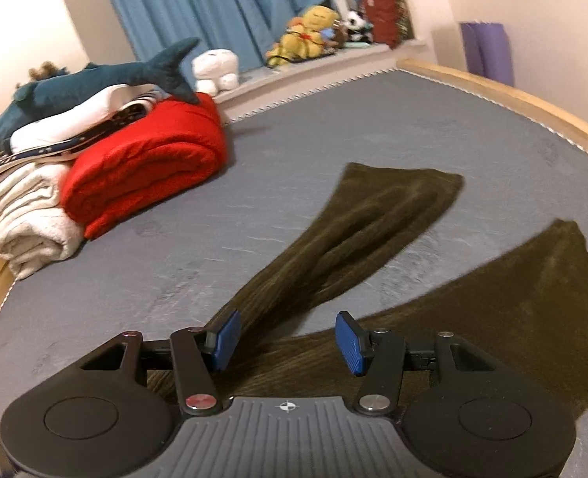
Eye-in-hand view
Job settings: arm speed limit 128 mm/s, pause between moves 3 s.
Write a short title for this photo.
Gripper over dark fabric on a grey surface
Does the point at column 378, row 52 or the red folded blanket at column 146, row 169 sit farther from the camera?
the point at column 378, row 52
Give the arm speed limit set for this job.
The arm speed limit is 128 mm/s.
Looking at this photo, is the point at column 460, row 269 or the blue shark plush at column 95, row 83 farther from where the picture was taken?
the blue shark plush at column 95, row 83
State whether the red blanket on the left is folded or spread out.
The red blanket is folded.
Roughly how much farther back than the point at column 348, row 292 is the point at column 84, row 166?
~0.370 meters
Say the depth of the point at column 347, row 159.
~0.681 meters
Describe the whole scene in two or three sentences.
A black gripper with blue fingertips reaches over a wide grey surface where a long piece of dark olive-brown fabric is spread out. A stack of folded textiles with a shark-like plush on top sits on the left. Several soft toys line a ledge at the back, near a blue curtain.
